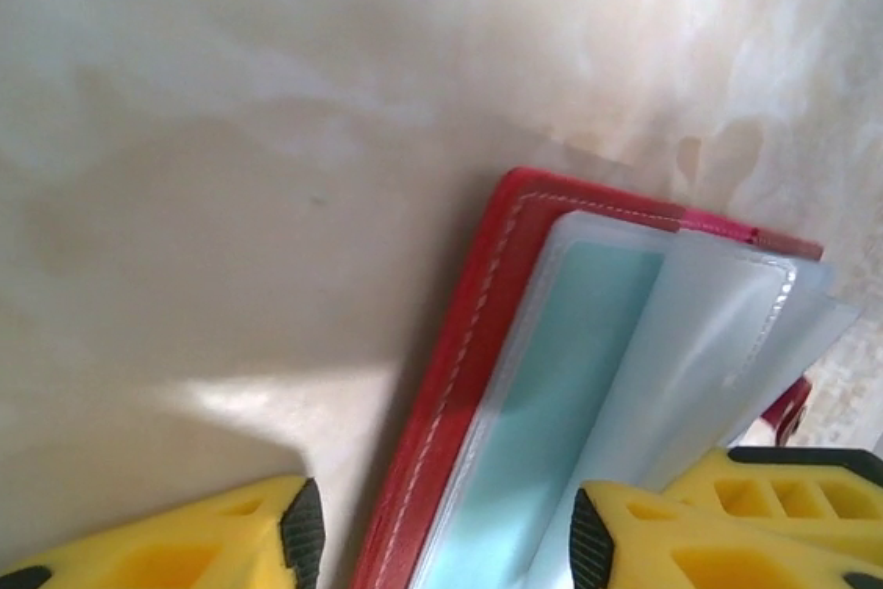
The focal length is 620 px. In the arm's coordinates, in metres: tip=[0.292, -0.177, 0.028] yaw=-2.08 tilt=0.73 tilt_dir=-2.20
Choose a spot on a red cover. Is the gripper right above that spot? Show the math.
Red cover: pixel (533, 198)
Going straight down, the gripper lands at: (414, 477)
Offset right in the image ≈ 0.022 m
Offset up in the image ≈ 0.042 m
Image right, in the arm's axes = (cos(yaw), sin(yaw)) = (cos(-2.08), sin(-2.08)) = (-0.487, -0.873)
Image up, in the arm's axes = (-sin(yaw), cos(yaw)) = (0.873, -0.487)
Move = offset right · image right + offset up · image up = 0.022 · (-0.487, -0.873) + 0.042 · (0.873, -0.487) = (0.026, -0.040) m
Goal = tip + move = (0.292, -0.177) + (0.026, -0.040) = (0.318, -0.217) m
Length of the move = √(0.026² + (-0.040)²) = 0.048 m
Lined up (within 0.02 m)? 0.048 ≥ 0.02, so no
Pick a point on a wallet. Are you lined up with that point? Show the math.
Wallet: pixel (623, 331)
Going straight down, the gripper lands at: (414, 477)
Offset right in the image ≈ 0.052 m
Offset up in the image ≈ 0.005 m
Image right, in the arm's axes = (cos(yaw), sin(yaw)) = (cos(-2.08), sin(-2.08)) = (-0.487, -0.873)
Image up, in the arm's axes = (-sin(yaw), cos(yaw)) = (0.873, -0.487)
Move = offset right · image right + offset up · image up = 0.052 · (-0.487, -0.873) + 0.005 · (0.873, -0.487) = (-0.021, -0.048) m
Goal = tip + move = (0.292, -0.177) + (-0.021, -0.048) = (0.271, -0.225) m
Length of the move = √((-0.021)² + (-0.048)²) = 0.052 m
Lined up (within 0.02 m)? 0.052 ≥ 0.02, so no
